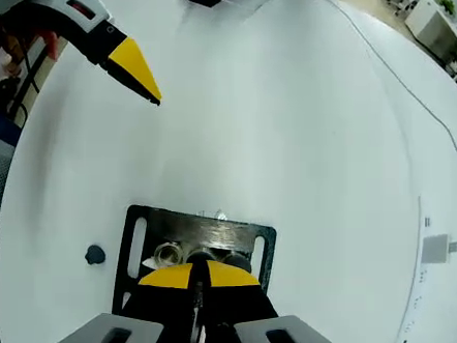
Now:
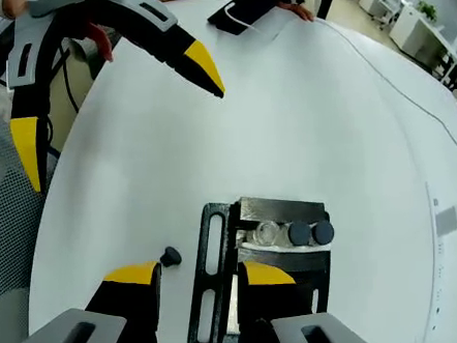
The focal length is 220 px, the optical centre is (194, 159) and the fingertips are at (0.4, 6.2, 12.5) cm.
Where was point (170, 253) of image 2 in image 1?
[93, 252]
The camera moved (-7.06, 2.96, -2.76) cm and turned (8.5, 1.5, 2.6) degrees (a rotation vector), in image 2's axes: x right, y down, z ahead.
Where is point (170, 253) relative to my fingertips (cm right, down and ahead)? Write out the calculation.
Match in image 1: (93, 252)
Lens distortion: too large to triangulate
Depth by eye ≈ 18.0 cm
Right of the camera ≈ -2.1 cm
Down from the camera ≈ 8.3 cm
From the fingertips = (right, down, depth) − fingertips = (-2.1, 8.3, 18.0) − (0.4, 6.2, 12.5) = (-2.5, 2.1, 5.5) cm
Is that point where the fingertips would close? no
